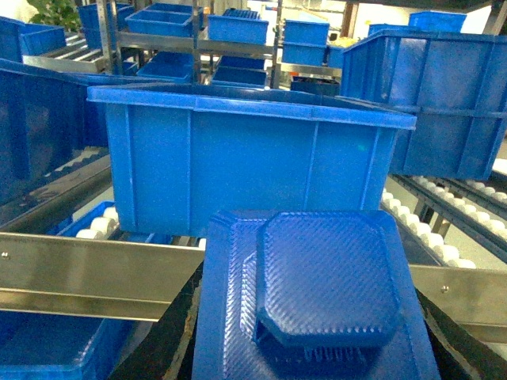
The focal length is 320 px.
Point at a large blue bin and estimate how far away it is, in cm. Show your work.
Pixel: (446, 78)
Opposite edges: (421, 174), (426, 33)
Span in the image = √((426 - 421)² + (174 - 33)²) = 141 px
Actual span ≈ 32.4 cm
Distance = focal length × actual span / span in the image = 320 × 32.4 / 141 = 73.5 cm
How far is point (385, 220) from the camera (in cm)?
7.2
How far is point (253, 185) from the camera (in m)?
0.368
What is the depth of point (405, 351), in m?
0.065
